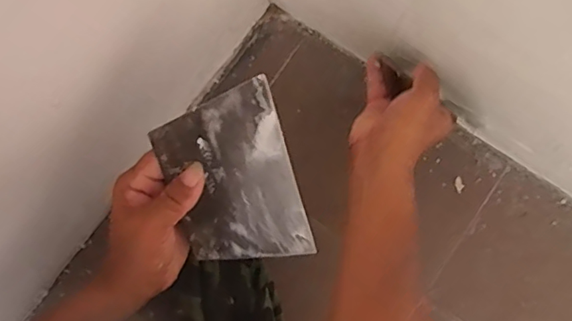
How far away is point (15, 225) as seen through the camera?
1.593 feet

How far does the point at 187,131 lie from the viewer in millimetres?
417

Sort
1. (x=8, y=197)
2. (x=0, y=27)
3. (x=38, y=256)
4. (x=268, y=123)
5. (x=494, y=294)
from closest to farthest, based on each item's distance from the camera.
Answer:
(x=0, y=27) < (x=268, y=123) < (x=8, y=197) < (x=38, y=256) < (x=494, y=294)

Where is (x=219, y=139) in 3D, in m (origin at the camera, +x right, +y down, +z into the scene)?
(-0.053, -0.017, 0.417)

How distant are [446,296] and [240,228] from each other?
29.1cm

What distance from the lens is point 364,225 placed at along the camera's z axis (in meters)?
0.443

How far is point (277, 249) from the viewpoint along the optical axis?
17.60 inches

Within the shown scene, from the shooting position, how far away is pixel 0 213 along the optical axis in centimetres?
46.0

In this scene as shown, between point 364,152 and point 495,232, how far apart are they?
0.247 metres

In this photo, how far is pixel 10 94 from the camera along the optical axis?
38.4 centimetres

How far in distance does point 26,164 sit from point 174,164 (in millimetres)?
136

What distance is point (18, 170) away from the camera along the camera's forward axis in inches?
17.67

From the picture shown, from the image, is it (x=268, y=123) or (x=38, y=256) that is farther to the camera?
(x=38, y=256)

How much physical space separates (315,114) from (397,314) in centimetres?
30.4

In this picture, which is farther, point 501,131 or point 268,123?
point 501,131

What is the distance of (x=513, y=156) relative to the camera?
60.3 centimetres

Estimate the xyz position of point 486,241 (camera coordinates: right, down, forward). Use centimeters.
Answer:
(23.3, 9.5, 61.3)

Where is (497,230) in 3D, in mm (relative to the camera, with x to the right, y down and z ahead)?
(248, 82, 616)

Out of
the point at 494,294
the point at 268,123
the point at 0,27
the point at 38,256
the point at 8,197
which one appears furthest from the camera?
the point at 494,294

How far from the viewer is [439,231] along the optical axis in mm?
615

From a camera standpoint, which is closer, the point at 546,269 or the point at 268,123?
the point at 268,123

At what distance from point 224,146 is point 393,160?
0.146 m

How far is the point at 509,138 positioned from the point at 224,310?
356mm
